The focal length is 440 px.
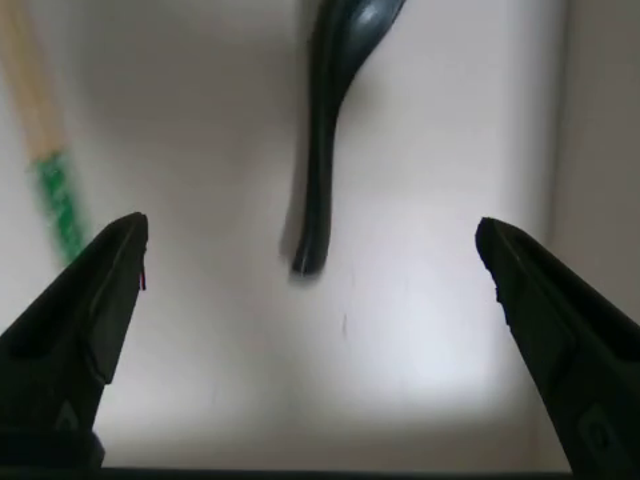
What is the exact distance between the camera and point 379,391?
251mm

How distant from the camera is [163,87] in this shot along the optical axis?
185 mm

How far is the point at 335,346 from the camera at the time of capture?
0.782 feet

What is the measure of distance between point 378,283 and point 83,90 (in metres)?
0.166

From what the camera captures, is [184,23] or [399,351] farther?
[399,351]

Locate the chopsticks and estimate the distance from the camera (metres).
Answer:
(39, 134), 0.183 metres

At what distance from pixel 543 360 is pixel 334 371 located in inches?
6.15

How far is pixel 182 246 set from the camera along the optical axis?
208 mm

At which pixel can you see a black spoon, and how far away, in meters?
(318, 159), 0.200 meters

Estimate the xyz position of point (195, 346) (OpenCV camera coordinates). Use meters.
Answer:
(-0.066, 0.056, 0.227)

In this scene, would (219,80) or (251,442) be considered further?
(251,442)

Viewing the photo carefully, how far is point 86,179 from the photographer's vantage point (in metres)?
0.191

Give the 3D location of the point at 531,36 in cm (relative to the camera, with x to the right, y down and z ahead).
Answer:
(9.4, -9.2, 20.4)

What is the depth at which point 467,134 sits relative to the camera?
21.4 centimetres

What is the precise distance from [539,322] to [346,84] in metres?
0.132

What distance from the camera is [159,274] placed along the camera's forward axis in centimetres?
21.0

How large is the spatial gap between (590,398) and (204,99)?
0.563 feet

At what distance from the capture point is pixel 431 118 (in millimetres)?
208
